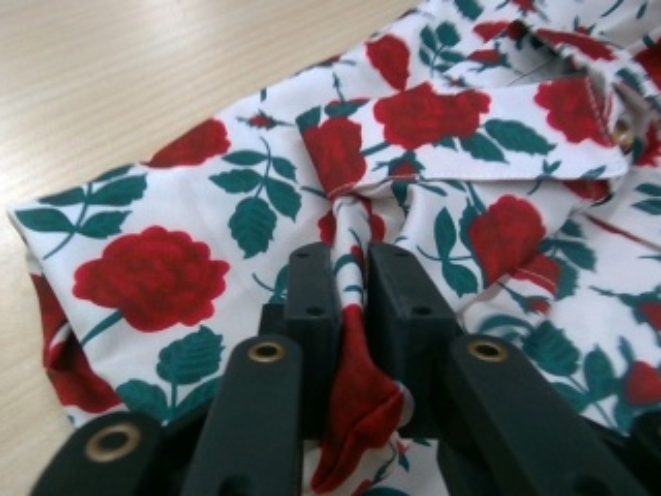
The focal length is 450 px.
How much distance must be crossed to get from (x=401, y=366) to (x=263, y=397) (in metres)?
0.03

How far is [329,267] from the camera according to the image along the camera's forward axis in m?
0.10

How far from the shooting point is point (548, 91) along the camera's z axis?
17.3 cm

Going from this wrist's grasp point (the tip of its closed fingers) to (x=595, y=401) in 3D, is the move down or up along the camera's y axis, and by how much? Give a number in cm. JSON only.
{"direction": "down", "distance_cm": 2.9}

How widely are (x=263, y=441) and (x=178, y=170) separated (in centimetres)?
10.7

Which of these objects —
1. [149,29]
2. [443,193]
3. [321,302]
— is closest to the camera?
[321,302]

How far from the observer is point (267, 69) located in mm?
234

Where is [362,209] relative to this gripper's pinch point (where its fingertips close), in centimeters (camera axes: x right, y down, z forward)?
(0.5, -1.9, 2.2)

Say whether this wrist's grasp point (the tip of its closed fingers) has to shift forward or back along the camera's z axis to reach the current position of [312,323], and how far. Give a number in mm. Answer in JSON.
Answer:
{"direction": "back", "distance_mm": 38}

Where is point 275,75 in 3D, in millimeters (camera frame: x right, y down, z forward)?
(-28, -89, 230)

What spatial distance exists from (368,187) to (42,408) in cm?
11.2

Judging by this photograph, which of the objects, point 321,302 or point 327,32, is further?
point 327,32

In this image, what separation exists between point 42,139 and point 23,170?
0.82 inches

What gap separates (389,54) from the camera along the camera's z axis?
209 millimetres

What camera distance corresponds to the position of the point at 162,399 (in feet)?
0.31

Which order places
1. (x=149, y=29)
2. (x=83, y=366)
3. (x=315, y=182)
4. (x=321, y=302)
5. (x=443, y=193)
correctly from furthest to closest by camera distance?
(x=149, y=29)
(x=315, y=182)
(x=443, y=193)
(x=83, y=366)
(x=321, y=302)

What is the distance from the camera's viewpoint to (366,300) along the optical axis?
9.8cm

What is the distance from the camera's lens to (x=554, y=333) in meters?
0.13

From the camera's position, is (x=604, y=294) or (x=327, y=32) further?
(x=327, y=32)

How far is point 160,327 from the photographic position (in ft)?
0.35

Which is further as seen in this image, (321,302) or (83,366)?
(83,366)

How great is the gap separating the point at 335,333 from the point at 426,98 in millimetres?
119

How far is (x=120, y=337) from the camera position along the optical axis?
0.10 metres

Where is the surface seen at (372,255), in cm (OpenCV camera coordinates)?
(0.9, 0.2, 9.8)

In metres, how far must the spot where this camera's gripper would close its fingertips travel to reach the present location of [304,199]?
0.04

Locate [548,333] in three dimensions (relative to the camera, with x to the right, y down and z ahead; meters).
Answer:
(0.061, 0.024, 0.127)

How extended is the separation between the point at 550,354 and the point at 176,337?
0.10m
